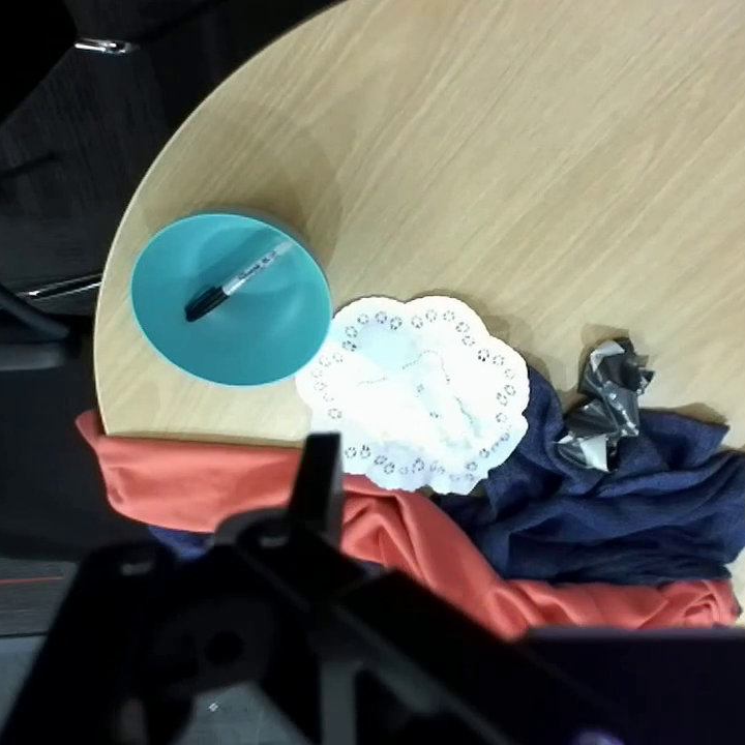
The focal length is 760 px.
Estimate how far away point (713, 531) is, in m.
0.880
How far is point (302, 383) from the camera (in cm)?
77.8
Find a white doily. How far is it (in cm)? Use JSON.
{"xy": [418, 393], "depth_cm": 77.8}
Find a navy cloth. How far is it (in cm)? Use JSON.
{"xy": [614, 516], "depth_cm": 83.8}
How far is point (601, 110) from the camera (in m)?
0.615
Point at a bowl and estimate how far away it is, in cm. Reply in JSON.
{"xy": [252, 351], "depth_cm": 71.0}
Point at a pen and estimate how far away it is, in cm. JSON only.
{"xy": [239, 281], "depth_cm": 65.3}
